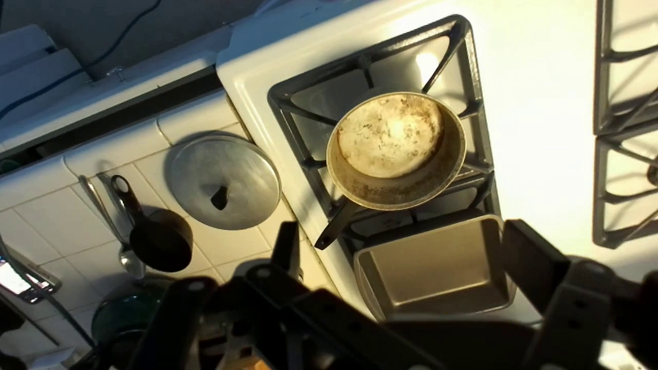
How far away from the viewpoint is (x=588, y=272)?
112 mm

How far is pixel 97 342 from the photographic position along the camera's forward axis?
0.611 metres

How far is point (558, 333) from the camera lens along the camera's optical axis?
81mm

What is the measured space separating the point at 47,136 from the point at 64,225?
14.2cm

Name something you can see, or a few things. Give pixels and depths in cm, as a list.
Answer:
- saucepan [395, 149]: 50.3 cm
- metal lid [231, 170]: 51.7 cm

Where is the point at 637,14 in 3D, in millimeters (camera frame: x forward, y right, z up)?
(443, 359, 203)

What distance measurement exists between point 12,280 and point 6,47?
2.802ft

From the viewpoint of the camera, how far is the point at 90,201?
57.7cm

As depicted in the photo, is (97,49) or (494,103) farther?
(97,49)

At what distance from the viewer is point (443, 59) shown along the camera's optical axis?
1.461 ft

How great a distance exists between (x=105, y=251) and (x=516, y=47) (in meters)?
0.689

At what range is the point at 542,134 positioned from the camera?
526 mm

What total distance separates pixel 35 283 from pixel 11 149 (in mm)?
217

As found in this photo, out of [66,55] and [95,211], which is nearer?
[95,211]

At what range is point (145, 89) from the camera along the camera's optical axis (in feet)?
1.764

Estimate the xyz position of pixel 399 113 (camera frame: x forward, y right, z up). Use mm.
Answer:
(472, 85, 92)

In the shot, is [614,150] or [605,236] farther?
[605,236]

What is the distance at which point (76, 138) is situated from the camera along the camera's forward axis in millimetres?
571
